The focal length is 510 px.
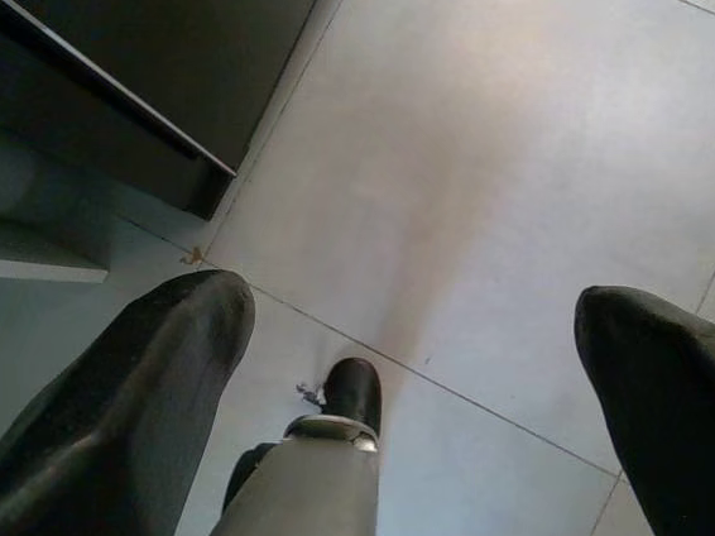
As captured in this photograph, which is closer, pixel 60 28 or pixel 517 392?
pixel 60 28

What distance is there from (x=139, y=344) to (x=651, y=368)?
0.07m

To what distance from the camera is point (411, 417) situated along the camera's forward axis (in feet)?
2.04

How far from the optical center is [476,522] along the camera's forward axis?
60.7 cm

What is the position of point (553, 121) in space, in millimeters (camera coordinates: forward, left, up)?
(630, -247, 183)

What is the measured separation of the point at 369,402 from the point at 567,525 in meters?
0.28

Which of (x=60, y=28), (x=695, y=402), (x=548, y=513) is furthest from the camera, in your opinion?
(x=548, y=513)

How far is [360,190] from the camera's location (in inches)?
25.42

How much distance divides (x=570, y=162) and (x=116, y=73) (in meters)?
0.51

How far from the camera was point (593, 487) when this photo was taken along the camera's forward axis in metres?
0.60

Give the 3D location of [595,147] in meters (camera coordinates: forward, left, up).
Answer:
(0.623, -0.297, 0.150)

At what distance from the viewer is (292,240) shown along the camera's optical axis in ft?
2.13

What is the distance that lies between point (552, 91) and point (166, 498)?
2.229 feet

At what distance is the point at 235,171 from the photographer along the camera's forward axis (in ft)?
2.01

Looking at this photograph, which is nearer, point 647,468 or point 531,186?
point 647,468

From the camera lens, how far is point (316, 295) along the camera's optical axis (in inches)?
25.29

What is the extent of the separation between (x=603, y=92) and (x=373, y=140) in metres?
0.30

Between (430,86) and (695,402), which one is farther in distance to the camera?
(430,86)

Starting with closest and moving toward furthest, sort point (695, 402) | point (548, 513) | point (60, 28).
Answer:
1. point (695, 402)
2. point (60, 28)
3. point (548, 513)

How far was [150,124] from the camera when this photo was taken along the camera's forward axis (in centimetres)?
45.7

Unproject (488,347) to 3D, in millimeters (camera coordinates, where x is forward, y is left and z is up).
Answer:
(619, -159, -96)

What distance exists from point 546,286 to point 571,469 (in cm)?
21.8

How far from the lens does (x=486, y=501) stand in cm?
60.8
